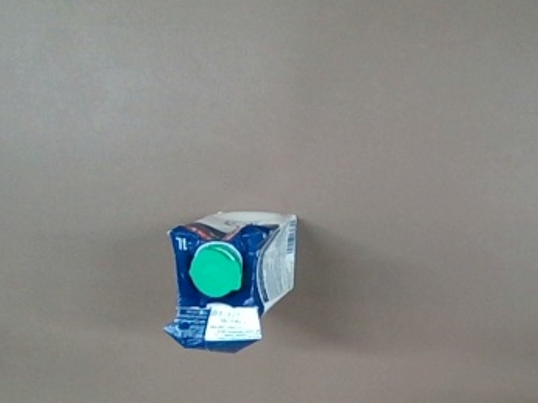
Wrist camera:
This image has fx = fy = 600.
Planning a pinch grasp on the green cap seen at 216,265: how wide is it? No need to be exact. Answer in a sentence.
Measured across, the green cap seen at 216,265 comes to 0.03 m.
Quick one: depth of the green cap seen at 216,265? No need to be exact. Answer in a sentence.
The photo places the green cap seen at 216,265 at a depth of 0.36 m.
